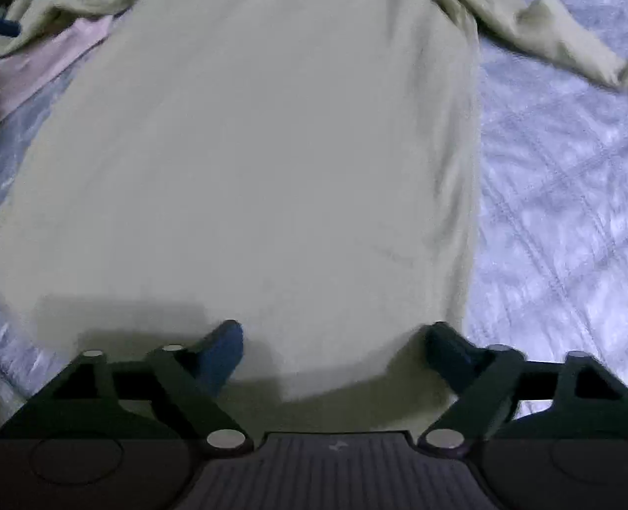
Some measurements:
How far is the point at (174,206) from the long-sleeved shirt at (249,150), in millimeters?
58 millimeters.
How far into the scene is the point at (313,244), counting from the camera, in millimeters?
193 millimeters.
Would you say the long-sleeved shirt at (249,150) lies more than 300 millimeters from where the camera is?
No.
checking depth order, the point at (497,157) or the point at (84,43) nearer the camera?
The point at (497,157).
i need the depth for the quilt at (586,210)
[millimeters]
188 millimeters.
Quick check: how far is the point at (84,43) from the quilt at (586,210), in millimeters?
534 millimeters.
